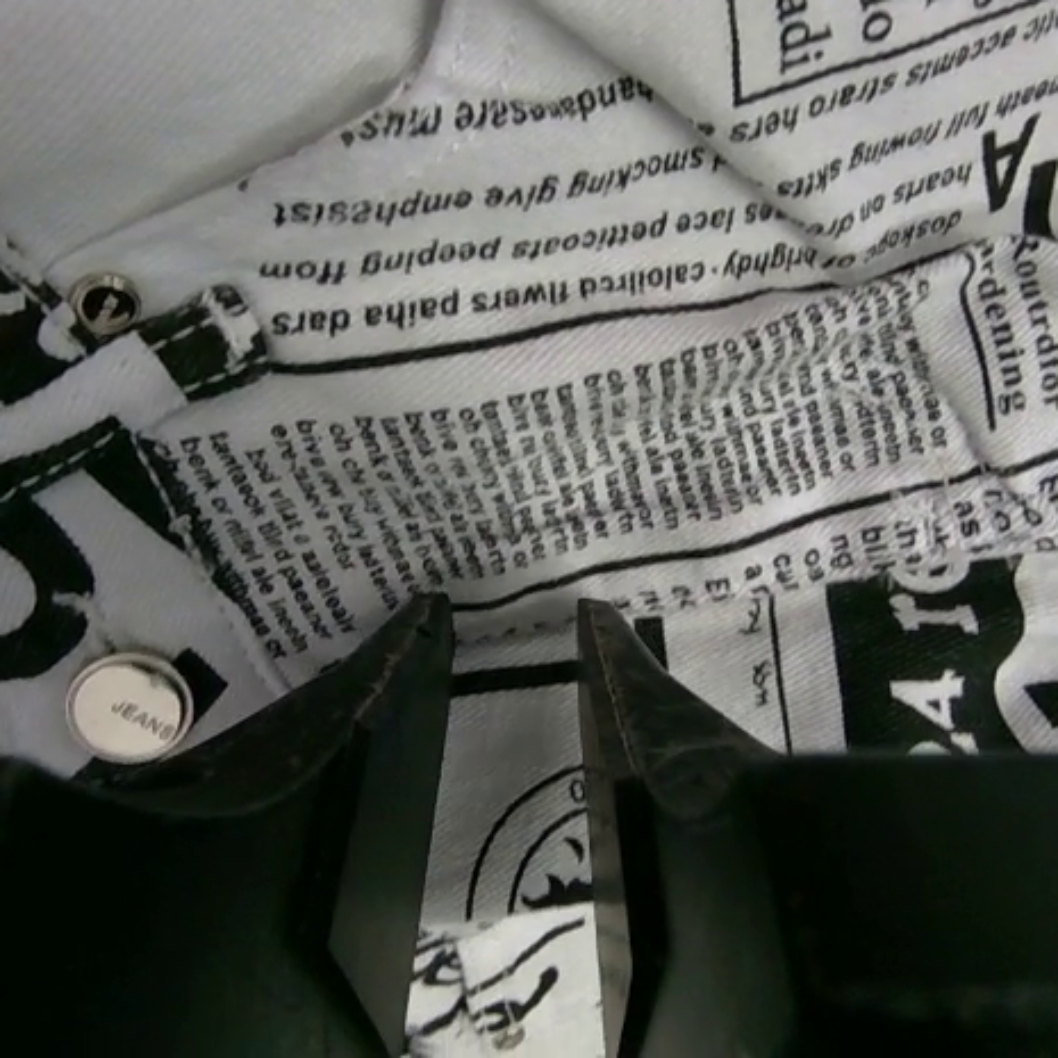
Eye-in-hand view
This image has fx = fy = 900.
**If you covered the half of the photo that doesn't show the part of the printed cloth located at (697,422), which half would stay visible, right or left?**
Right

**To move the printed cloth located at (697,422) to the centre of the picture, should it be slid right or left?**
Left

